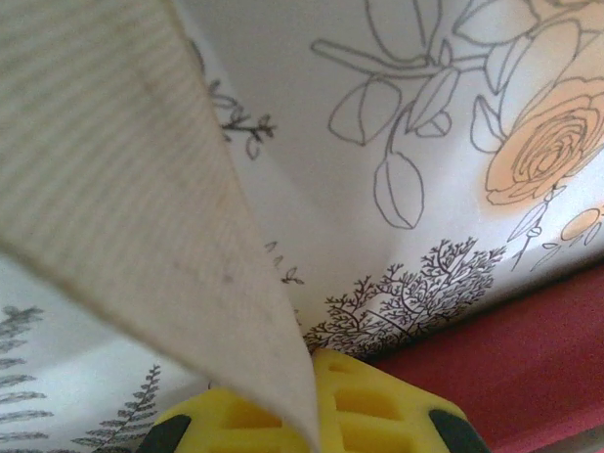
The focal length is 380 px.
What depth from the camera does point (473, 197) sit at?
0.071 meters

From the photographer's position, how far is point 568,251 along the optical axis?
0.109 metres

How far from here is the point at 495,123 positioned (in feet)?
0.191

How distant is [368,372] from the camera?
0.252 feet

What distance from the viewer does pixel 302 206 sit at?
0.183ft

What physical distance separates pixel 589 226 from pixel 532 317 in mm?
30

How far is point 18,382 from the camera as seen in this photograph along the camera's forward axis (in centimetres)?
6.1

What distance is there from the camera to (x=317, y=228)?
0.060 meters

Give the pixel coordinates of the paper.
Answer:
[181,209]

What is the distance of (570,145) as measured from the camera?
0.070 metres

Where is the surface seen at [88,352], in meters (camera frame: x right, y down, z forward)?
(-0.035, 0.021, 0.062)

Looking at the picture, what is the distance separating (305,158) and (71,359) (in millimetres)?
51

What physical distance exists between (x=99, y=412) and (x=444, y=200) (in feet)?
0.263

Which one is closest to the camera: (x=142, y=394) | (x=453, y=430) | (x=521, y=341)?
(x=453, y=430)

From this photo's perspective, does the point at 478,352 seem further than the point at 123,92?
Yes

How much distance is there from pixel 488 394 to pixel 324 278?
6.0cm

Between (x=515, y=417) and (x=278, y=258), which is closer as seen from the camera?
(x=278, y=258)

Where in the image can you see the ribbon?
(132,190)

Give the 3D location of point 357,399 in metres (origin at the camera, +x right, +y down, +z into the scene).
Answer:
(0.011, 0.033, 0.072)
